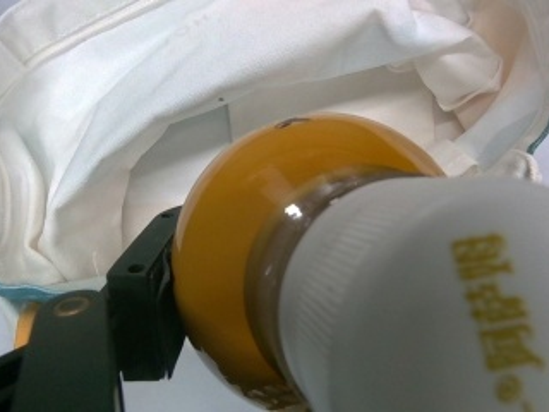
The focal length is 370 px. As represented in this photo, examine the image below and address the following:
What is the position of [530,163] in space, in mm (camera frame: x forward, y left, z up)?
(163, -113, 19)

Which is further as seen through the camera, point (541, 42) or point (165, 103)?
point (541, 42)

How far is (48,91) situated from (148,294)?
196 millimetres

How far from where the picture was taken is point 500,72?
229mm

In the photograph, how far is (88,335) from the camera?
0.069 meters

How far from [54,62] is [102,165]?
0.284 feet

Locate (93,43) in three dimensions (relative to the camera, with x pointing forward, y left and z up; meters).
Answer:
(0.219, 0.107, 0.096)

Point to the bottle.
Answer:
(271,258)

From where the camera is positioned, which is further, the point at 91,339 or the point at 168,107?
the point at 168,107

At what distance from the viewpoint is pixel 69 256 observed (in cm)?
19.6

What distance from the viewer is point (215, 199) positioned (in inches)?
3.32

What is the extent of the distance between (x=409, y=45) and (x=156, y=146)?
0.559 ft

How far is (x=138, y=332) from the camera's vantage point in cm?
8.4

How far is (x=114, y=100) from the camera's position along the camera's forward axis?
18.8 centimetres

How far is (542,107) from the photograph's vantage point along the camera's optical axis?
0.176m

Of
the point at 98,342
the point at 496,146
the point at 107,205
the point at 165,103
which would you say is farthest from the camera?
the point at 107,205

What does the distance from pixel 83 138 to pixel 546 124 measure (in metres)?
0.217

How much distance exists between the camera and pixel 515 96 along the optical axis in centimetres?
21.2
